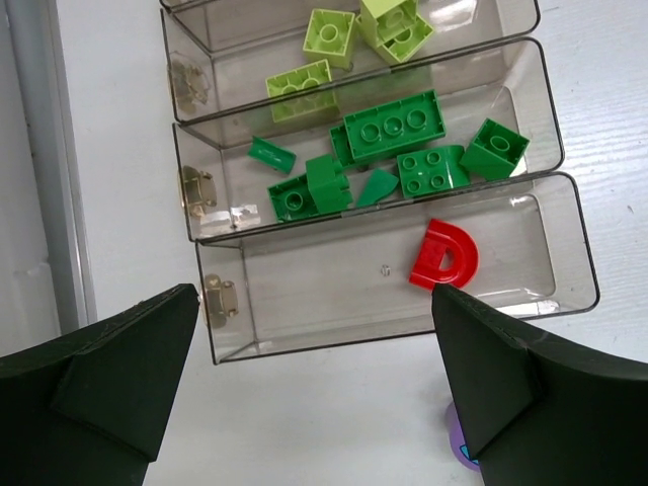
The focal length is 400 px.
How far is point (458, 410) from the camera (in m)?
0.122
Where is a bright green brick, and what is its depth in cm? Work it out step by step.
Position in the image: (329, 41)
Edge pixels: (307, 34), (354, 41)
Size in the image = √((354 − 307)² + (41 − 34)²) = 48 px
True size ≈ 3.5 cm
Distance from the camera = focal length × true size / size in the image = 400 × 3.5 / 48 = 29.2 cm
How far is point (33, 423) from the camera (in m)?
0.070
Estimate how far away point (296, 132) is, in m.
0.305
